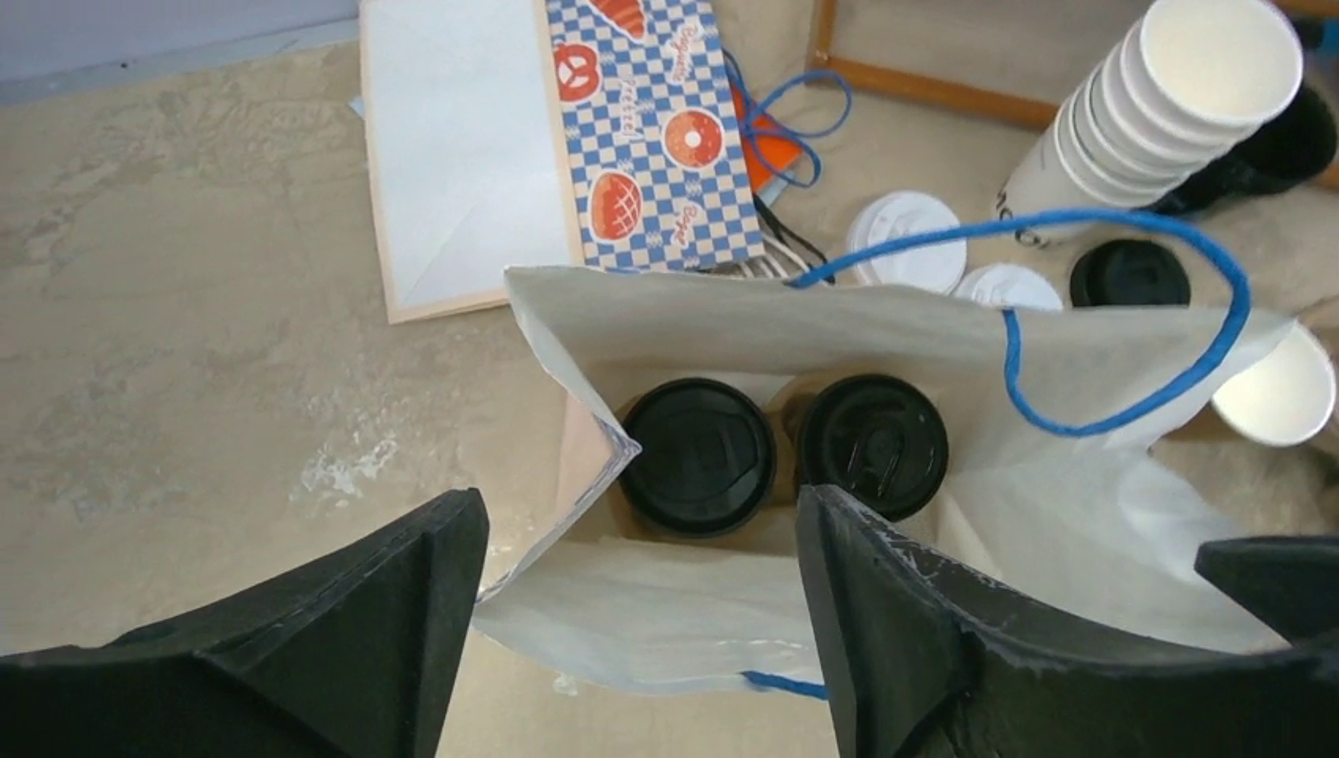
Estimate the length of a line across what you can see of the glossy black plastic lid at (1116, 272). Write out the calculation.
True size ~ 8.3 cm
Endpoints: (1072, 273), (1184, 271)
Apparent size = sqrt((1184 - 1072)**2 + (273 - 271)**2) = 112 px
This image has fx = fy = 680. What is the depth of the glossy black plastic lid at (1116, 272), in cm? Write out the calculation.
Depth = focal length * true size / apparent size = 680 * 8.3 / 112 = 50.4 cm
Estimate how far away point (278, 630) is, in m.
0.073
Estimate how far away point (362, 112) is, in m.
0.526
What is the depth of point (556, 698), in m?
0.448
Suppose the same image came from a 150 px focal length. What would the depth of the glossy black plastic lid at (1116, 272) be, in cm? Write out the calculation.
Depth = focal length * true size / apparent size = 150 * 8.3 / 112 = 11.1 cm
